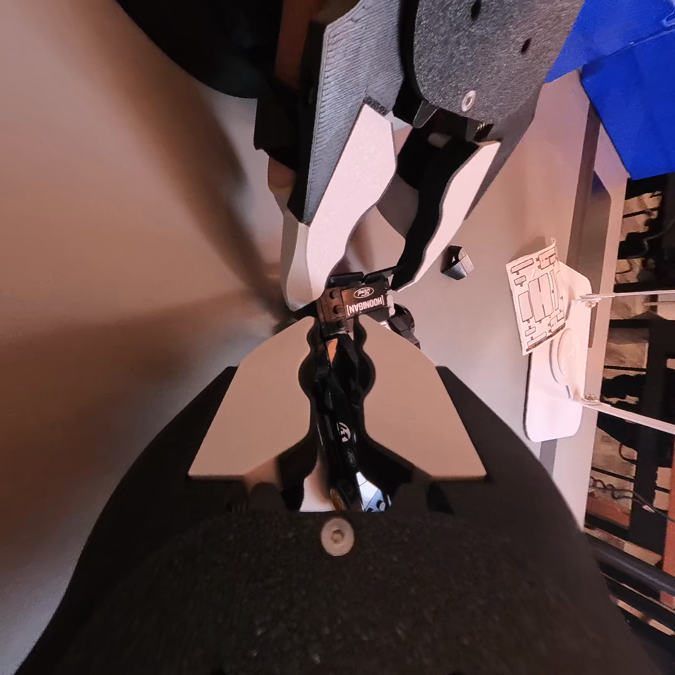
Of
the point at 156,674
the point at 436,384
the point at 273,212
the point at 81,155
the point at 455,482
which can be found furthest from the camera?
the point at 273,212

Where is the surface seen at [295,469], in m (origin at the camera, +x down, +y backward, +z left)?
(0.033, -0.071, 0.010)

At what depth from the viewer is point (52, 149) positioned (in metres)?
0.11

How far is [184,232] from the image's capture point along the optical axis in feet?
0.45

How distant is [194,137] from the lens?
0.457 feet

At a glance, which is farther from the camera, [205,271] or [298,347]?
[205,271]

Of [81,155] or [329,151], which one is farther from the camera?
[81,155]

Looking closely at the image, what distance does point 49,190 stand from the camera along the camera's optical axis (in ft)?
0.37

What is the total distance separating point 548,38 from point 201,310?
0.561ft

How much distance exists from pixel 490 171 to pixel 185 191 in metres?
0.15

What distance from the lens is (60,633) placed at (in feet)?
0.14

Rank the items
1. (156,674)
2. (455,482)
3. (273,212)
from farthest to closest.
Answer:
1. (273,212)
2. (455,482)
3. (156,674)

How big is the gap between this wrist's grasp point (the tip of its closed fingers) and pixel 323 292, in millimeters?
18

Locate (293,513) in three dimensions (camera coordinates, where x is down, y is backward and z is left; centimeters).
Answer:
(3.3, -5.3, 0.8)

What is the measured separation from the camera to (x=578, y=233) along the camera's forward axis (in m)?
0.40

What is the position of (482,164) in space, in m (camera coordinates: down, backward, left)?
(-0.079, -0.129, -0.066)

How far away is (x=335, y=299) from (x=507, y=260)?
24.4 centimetres

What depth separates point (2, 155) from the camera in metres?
0.10

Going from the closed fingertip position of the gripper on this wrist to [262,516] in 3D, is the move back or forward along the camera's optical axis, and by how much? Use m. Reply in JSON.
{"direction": "back", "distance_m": 0.092}

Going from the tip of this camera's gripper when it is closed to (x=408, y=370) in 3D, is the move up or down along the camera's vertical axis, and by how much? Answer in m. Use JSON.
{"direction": "down", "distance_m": 0.019}

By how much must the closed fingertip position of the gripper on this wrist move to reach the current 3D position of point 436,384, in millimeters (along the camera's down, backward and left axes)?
(23, 56, -31)

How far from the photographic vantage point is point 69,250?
116 mm

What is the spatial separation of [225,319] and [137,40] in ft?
0.42

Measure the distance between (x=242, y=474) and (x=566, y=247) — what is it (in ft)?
1.58

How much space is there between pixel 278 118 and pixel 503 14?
73mm

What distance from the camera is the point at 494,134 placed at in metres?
0.12

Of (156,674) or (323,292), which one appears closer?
(156,674)
